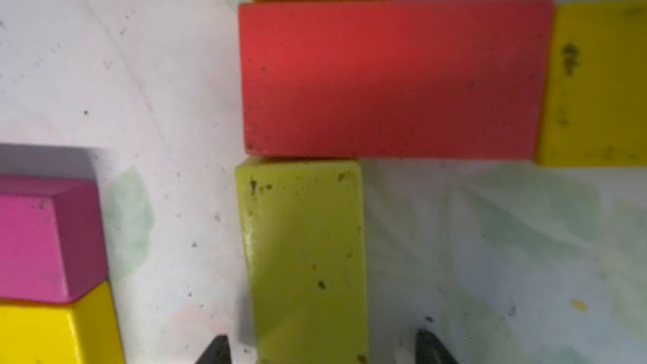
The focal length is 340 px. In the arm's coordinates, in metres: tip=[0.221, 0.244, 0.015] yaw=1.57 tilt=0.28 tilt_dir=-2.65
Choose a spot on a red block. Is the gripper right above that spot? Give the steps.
Red block: at (390, 77)
Spot straight below the gripper: (314, 344)
Gap right in the image ≈ 0.016 m
Gap up in the image ≈ 0.070 m
Image right, in the arm's axes = (cos(yaw), sin(yaw)) = (cos(1.57), sin(1.57)) = (0.001, 1.000)
Image up, in the arm's axes = (-sin(yaw), cos(yaw)) = (-1.000, 0.001)
Move = gap right × image right + gap up × image up = 0.016 × (0.001, 1.000) + 0.070 × (-1.000, 0.001) = (-0.070, 0.016) m
Goal = tip + move = (0.221, 0.244) + (-0.070, 0.016) = (0.151, 0.260) m
Length of the move = √((-0.070)² + 0.016²) = 0.072 m
Lined up (within 0.02 m)? 0.072 ≥ 0.02, so no
